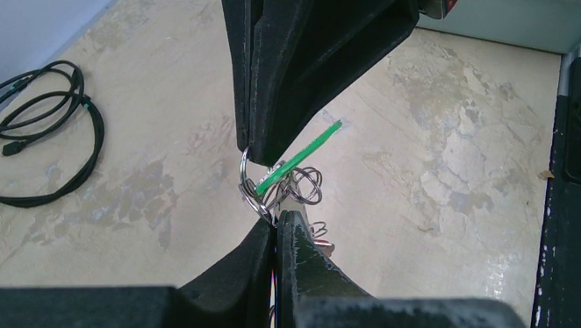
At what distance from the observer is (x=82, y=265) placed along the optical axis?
41.2cm

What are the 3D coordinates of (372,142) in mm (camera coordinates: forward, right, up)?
(462, 101, 27)

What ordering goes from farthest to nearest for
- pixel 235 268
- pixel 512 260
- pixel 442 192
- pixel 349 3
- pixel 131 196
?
1. pixel 131 196
2. pixel 442 192
3. pixel 512 260
4. pixel 349 3
5. pixel 235 268

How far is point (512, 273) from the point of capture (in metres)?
0.369

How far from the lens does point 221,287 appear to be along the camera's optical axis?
3.18 inches

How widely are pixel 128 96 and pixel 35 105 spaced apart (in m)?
0.133

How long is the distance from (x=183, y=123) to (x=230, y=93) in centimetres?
7.6

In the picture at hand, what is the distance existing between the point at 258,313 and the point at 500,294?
14.09 inches

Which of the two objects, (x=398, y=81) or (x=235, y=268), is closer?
(x=235, y=268)

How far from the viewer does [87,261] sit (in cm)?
41.4

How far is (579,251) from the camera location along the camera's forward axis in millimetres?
369

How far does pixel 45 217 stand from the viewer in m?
0.446

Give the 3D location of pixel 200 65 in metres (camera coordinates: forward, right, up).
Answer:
(0.558, -0.133, 0.146)

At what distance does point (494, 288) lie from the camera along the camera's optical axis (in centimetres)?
36.3

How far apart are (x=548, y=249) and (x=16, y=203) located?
0.595 m

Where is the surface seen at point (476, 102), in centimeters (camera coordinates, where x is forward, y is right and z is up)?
(48.0, 24.2, 8.1)

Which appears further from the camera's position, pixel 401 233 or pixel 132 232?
pixel 132 232

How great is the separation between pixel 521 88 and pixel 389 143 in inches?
7.95

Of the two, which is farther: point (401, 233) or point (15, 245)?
point (15, 245)

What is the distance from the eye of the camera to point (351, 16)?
11.9 centimetres

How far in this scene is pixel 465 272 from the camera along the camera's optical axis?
1.227 ft

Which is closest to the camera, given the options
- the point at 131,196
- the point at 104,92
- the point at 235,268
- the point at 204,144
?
the point at 235,268

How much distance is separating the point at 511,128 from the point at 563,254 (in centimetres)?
16.0
